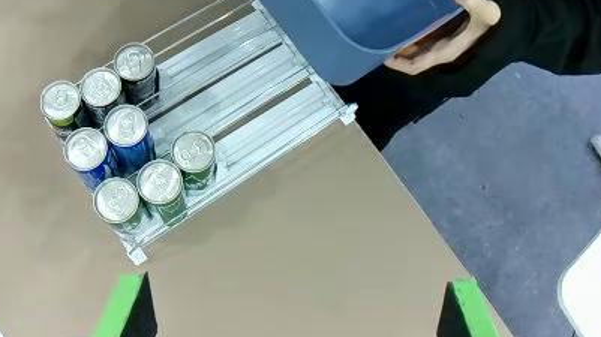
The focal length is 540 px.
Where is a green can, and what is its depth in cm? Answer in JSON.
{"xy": [159, 178], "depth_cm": 59.4}
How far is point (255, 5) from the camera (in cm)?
84.3
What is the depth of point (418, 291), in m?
0.735
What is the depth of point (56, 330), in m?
0.651
